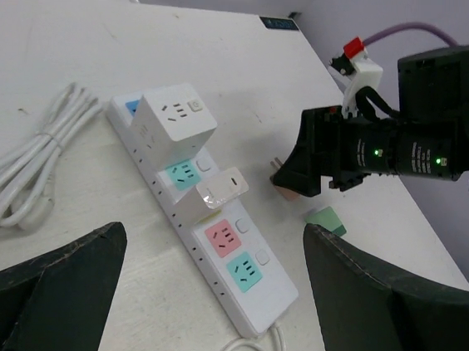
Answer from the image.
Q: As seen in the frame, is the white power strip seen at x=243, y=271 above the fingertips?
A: no
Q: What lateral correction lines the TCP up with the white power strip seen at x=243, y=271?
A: right by 24 millimetres
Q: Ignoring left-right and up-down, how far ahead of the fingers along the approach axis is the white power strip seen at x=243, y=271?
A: 73 millimetres
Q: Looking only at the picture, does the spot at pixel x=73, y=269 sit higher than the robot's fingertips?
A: no
